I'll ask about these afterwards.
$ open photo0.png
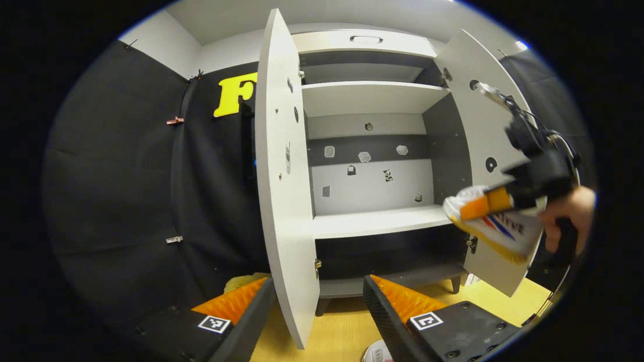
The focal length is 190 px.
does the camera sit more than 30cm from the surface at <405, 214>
Yes.
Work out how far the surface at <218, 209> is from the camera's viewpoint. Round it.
80cm.
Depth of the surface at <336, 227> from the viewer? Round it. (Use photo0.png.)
47cm.
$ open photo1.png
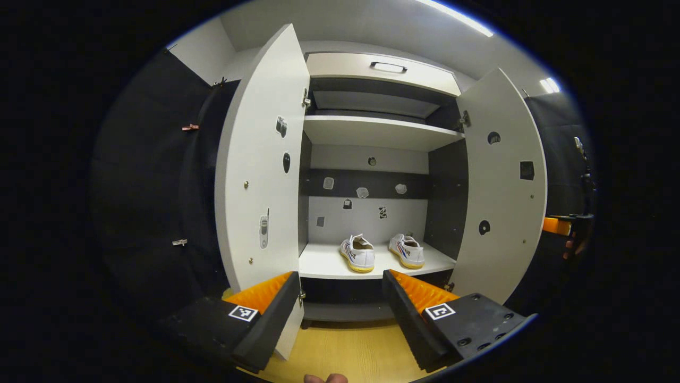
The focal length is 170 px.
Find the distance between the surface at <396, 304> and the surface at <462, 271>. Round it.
43cm.
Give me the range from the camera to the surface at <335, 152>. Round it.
65cm.
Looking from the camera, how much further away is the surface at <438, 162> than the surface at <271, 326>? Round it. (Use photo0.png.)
25cm.
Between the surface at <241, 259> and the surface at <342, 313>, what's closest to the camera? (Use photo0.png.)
The surface at <342, 313>.
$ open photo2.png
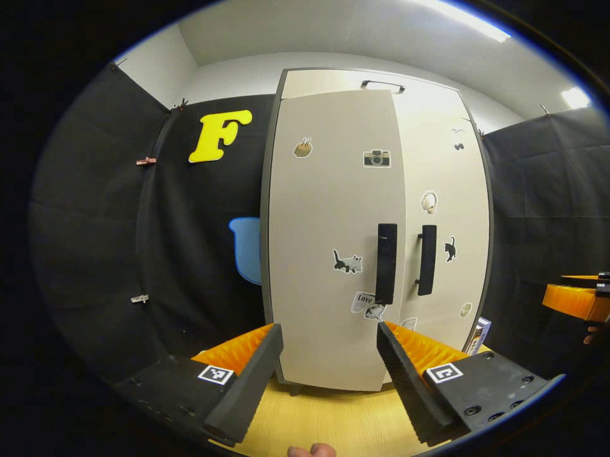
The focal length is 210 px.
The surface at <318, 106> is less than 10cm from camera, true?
No.
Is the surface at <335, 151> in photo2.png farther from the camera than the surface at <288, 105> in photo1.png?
Yes.
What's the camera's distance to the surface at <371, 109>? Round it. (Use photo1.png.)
62cm.
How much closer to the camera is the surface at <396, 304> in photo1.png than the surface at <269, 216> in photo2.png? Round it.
28cm.
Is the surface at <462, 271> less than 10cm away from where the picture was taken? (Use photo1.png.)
No.
